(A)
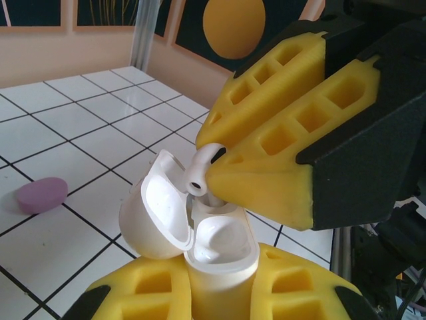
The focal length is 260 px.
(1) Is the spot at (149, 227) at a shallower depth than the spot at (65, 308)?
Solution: yes
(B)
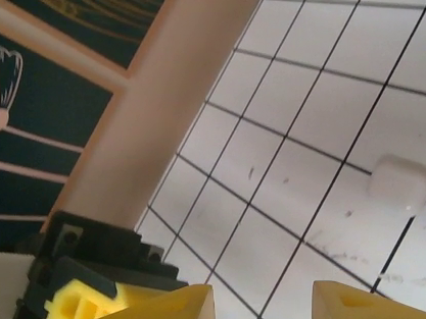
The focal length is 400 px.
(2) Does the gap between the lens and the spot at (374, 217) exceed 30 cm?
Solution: yes
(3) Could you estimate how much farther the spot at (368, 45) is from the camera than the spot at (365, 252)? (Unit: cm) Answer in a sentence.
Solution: The difference in camera distance, the spot at (368, 45) minus the spot at (365, 252), is 8.6 cm.
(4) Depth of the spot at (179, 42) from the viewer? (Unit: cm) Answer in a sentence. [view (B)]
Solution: The camera's distance to the spot at (179, 42) comes out to 71.0 cm.
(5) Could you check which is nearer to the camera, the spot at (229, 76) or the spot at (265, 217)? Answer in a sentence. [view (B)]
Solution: Of the two, the spot at (229, 76) and the spot at (265, 217), the one nearest the camera is the spot at (265, 217).
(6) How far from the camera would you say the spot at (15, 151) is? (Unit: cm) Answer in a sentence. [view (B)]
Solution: The spot at (15, 151) appears at a camera distance of 63.2 cm.
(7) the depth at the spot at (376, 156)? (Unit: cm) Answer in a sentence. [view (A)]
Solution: The camera is separated from the spot at (376, 156) by 7.3 cm.
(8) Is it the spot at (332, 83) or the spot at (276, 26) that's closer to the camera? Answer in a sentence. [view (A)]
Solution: In the comparison between the spot at (332, 83) and the spot at (276, 26), the closer to the camera is the spot at (332, 83).
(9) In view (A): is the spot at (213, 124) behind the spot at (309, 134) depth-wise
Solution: yes
